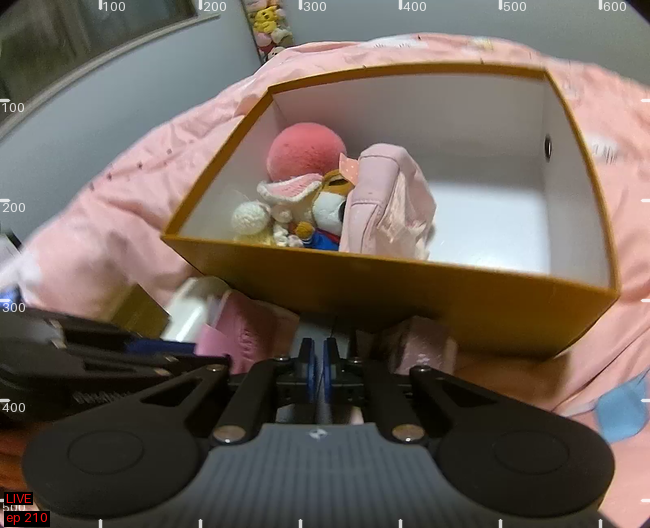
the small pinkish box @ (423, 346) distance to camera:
151 mm
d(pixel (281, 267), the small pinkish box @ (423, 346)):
90 mm
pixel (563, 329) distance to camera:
120 mm
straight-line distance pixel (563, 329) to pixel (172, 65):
1881 mm
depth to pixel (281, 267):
175 mm
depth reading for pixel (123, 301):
187 mm
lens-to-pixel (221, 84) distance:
1513 mm
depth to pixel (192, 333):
218 mm
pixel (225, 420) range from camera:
61 mm
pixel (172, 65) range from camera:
1208 mm
